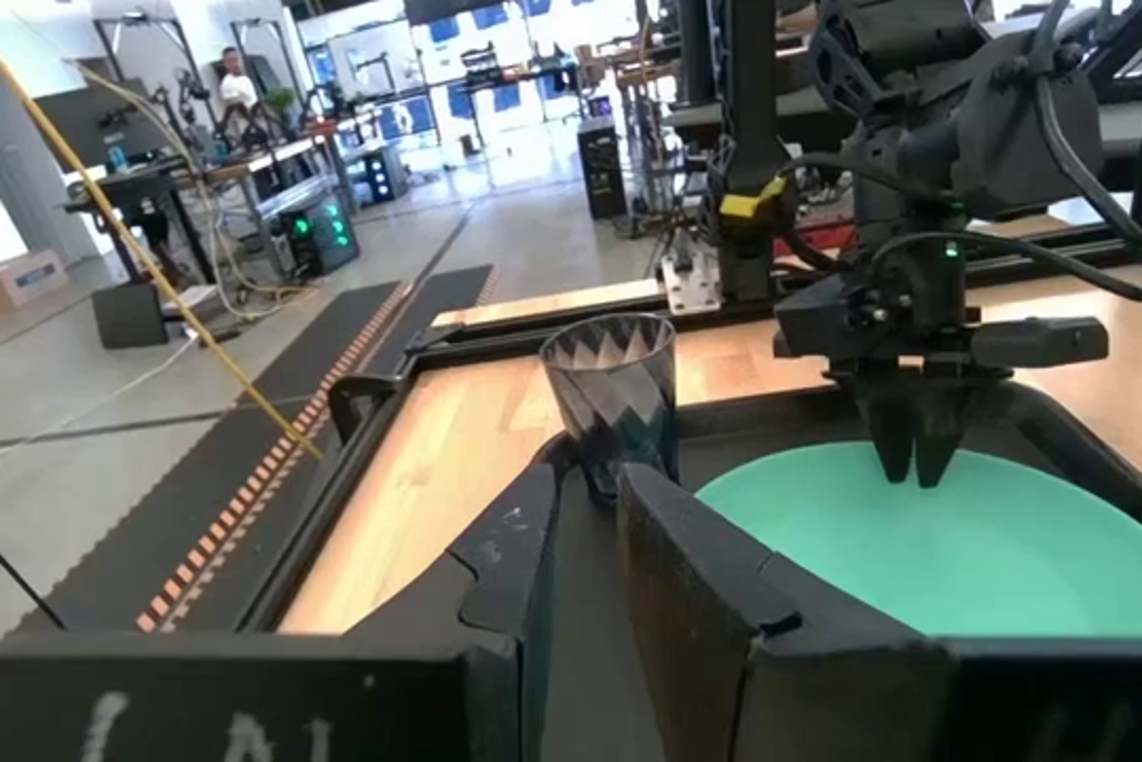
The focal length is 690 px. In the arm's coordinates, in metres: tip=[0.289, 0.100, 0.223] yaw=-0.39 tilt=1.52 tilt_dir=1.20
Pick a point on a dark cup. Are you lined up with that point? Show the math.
Dark cup: pixel (616, 382)
Where the gripper would land if it went straight down: below the image
Gap right in the image ≈ 0.019 m
Gap up in the image ≈ 0.315 m
Image right, in the arm's axes = (cos(yaw), sin(yaw)) = (cos(-0.39), sin(-0.39)) = (0.925, -0.380)
Image up, in the arm's axes = (-sin(yaw), cos(yaw)) = (0.380, 0.925)
Move = gap right × image right + gap up × image up = 0.019 × (0.925, -0.380) + 0.315 × (0.380, 0.925) = (0.137, 0.284) m
Goal = tip + move = (0.289, 0.100) + (0.137, 0.284) = (0.426, 0.384) m
Length of the move = √(0.137² + 0.284²) = 0.315 m
Lined up (within 0.02 m)? 0.315 ≥ 0.02, so no
